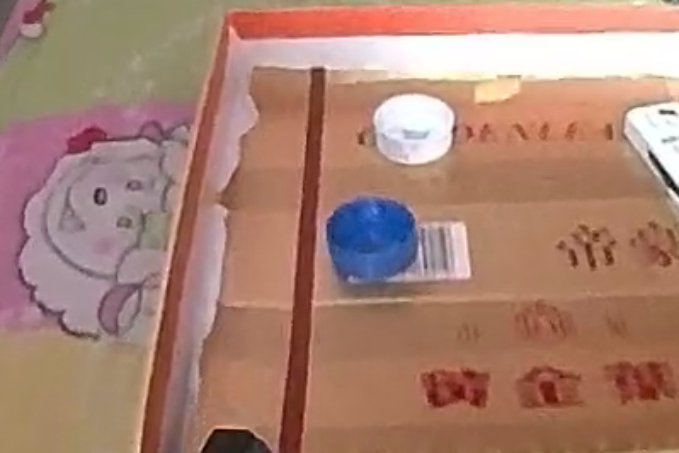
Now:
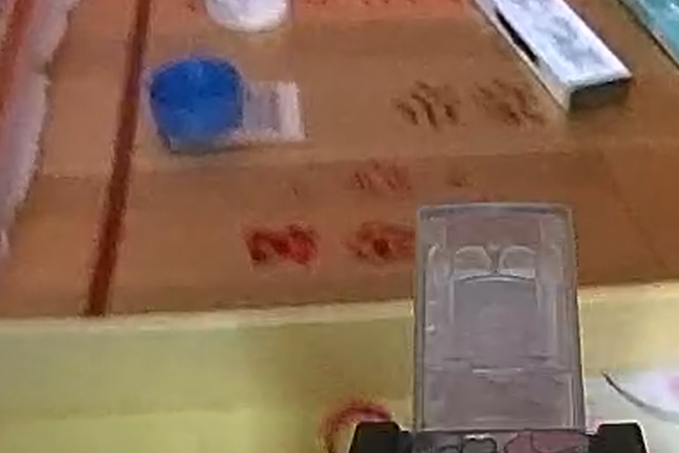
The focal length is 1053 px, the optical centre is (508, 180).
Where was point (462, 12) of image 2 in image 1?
[615, 150]
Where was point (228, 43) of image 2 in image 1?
[398, 179]
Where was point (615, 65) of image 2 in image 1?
out of view
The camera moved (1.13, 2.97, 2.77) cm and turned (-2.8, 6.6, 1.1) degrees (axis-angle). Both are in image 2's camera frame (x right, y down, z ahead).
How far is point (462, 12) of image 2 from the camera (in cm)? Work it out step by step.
In image 1: (615, 150)
Lens distortion: small
With the camera's turn undone = (615, 150) rotated by (2.8, -6.6, -1.1) degrees = (492, 98)
Disparity in y = 98 − 12 = 86 px
Pixels from centre = 98 − 180 = -82 px
Depth = (focal length × move down − pixels from centre × move ahead) / disparity = (1053 × 2.97 − (-82) × 2.77) / 86 = (3127.41 − (-227.14)) / 86 = 3354.55 / 86 = 39.0 cm
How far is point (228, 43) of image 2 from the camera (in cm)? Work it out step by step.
In image 1: (398, 179)
Lens distortion: too large to triangulate
Depth by eye ≈ 35.9 cm
